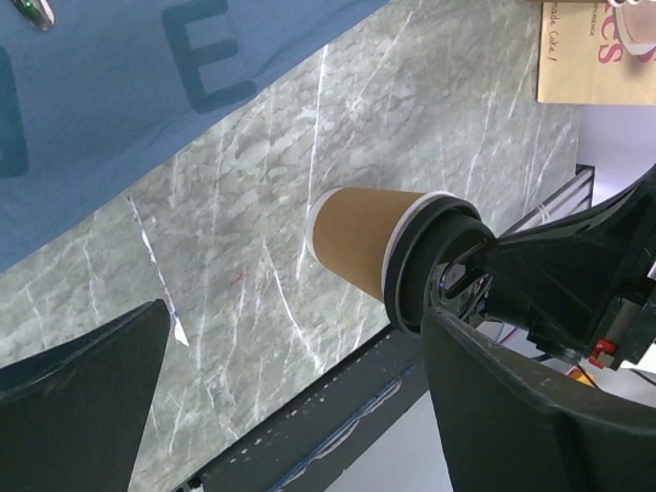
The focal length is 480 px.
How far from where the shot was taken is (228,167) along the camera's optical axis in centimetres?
29.9

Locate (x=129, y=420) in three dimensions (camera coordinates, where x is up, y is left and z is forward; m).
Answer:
(-0.045, 0.051, 0.119)

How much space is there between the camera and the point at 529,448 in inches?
3.03

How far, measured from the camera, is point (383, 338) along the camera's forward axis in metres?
0.465

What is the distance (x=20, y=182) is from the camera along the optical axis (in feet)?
0.709

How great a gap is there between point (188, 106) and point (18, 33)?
0.283ft

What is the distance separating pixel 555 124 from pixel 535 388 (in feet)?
1.965

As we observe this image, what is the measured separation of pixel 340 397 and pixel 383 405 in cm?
6.9

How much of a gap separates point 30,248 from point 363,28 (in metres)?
0.262

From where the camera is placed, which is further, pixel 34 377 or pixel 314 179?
pixel 314 179

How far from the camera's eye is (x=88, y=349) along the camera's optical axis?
0.329ft

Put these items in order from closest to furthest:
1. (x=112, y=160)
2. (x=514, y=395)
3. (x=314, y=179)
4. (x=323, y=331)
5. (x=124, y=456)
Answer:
1. (x=514, y=395)
2. (x=124, y=456)
3. (x=112, y=160)
4. (x=314, y=179)
5. (x=323, y=331)

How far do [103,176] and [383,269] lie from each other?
16.4 cm

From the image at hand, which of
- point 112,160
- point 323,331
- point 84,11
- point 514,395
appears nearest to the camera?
point 514,395

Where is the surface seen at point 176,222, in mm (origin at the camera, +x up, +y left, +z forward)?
(14, 91, 284)

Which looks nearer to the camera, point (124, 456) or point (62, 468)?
point (62, 468)

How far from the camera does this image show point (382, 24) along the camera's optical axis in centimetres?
35.8

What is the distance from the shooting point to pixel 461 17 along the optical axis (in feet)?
1.372

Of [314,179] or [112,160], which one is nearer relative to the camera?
[112,160]

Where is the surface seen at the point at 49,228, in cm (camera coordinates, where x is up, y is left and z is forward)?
(0.8, 13.8, 23.0)

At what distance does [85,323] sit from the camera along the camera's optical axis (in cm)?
26.1

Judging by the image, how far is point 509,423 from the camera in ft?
0.277

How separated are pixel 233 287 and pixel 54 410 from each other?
242mm
